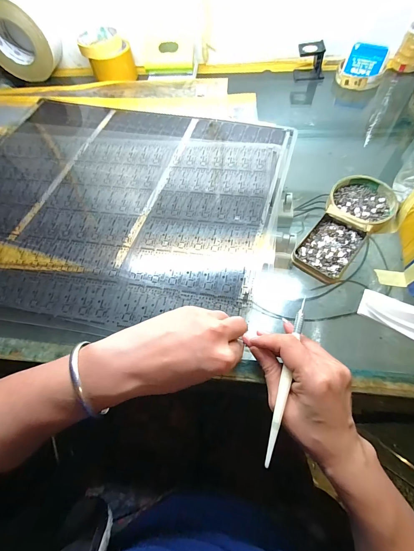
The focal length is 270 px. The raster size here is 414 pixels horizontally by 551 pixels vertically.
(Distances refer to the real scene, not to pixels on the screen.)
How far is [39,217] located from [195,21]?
505mm

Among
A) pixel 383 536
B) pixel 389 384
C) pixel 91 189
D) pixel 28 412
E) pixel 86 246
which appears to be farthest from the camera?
pixel 91 189

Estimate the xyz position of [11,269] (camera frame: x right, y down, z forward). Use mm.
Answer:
(-259, -7, 361)

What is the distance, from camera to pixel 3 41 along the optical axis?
56.7 centimetres

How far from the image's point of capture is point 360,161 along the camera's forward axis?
2.187ft

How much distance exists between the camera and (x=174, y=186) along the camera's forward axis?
1.355 ft

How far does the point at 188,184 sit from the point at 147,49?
0.362 metres

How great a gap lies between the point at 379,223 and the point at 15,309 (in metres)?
0.466

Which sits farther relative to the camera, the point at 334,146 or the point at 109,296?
the point at 334,146

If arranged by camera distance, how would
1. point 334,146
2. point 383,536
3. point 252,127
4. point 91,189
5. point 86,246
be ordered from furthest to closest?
1. point 334,146
2. point 252,127
3. point 91,189
4. point 86,246
5. point 383,536

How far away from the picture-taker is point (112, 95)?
0.560 m

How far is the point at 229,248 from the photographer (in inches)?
13.68

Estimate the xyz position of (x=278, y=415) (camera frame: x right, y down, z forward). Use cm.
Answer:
(6.2, 12.2, 23.7)

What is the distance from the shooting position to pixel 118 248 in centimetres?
36.3

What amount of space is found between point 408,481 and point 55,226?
1.222 m

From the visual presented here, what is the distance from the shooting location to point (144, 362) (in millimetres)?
203

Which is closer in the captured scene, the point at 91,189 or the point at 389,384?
the point at 389,384

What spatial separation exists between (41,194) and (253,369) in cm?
40.5

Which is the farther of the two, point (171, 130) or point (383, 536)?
point (171, 130)

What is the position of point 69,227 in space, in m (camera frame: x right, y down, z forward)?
(-0.195, -0.069, 0.388)

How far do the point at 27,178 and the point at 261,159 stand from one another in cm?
37.9

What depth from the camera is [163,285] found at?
332 mm

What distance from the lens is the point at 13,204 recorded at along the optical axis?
1.359 feet
